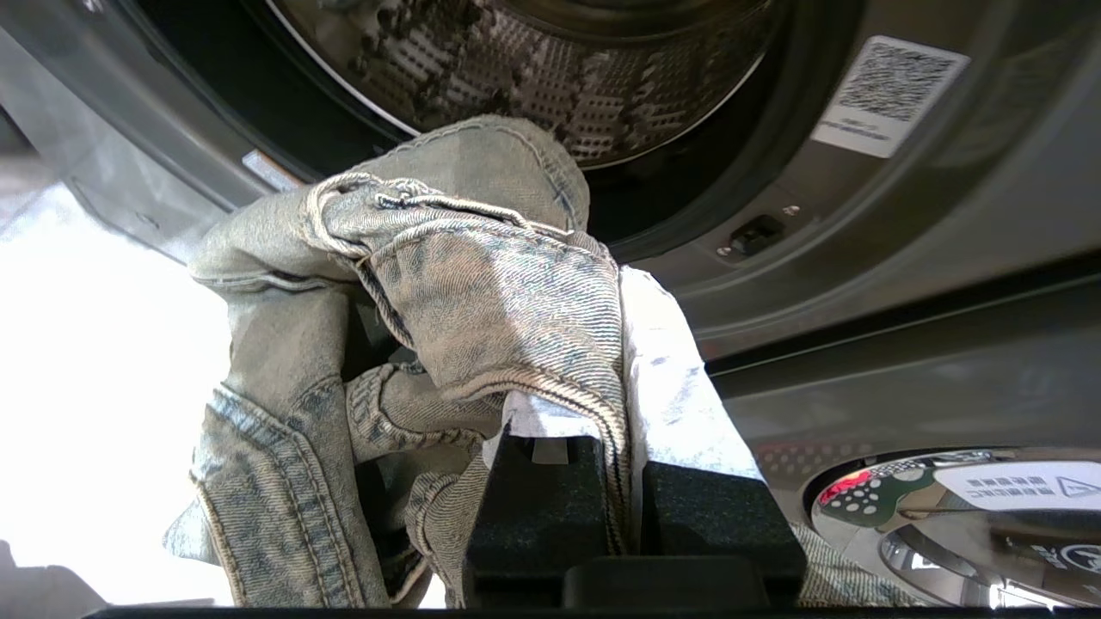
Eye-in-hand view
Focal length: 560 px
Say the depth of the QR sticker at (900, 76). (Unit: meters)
0.268m

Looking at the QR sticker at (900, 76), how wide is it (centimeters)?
4.2cm

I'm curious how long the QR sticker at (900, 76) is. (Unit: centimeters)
5.9cm

